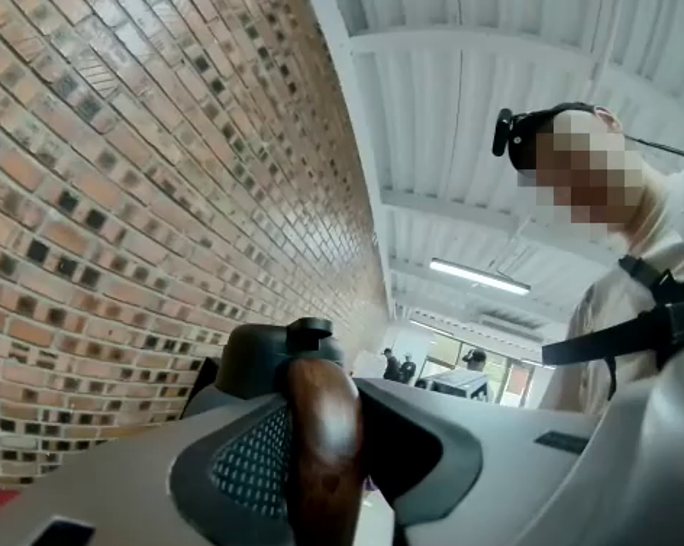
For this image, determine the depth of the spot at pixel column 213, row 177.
About 560 mm.
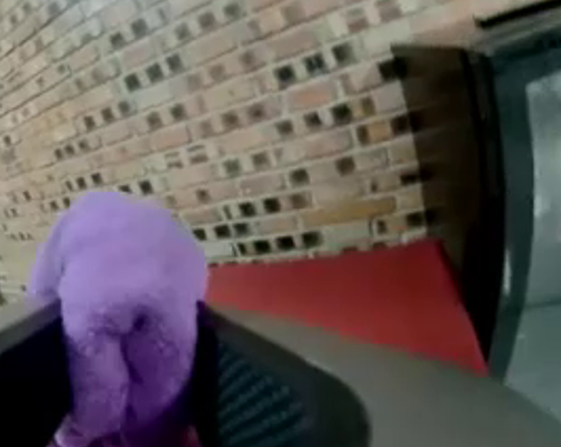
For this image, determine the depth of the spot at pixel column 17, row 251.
About 1158 mm.
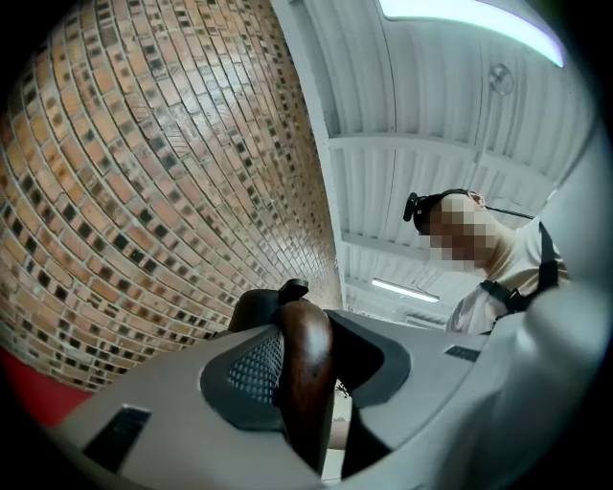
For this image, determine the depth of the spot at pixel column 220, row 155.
About 517 mm.
